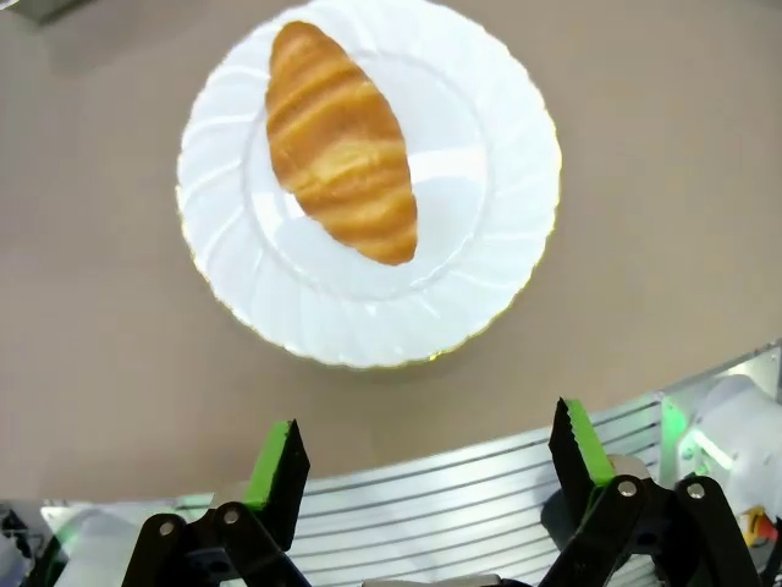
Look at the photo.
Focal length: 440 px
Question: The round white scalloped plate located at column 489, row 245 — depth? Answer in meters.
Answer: 0.255 meters

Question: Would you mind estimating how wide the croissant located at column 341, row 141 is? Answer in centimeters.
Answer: 6.9 centimeters

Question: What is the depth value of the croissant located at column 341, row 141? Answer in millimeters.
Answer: 204 millimeters

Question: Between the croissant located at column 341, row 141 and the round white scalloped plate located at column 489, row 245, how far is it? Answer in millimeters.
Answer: 106 millimeters

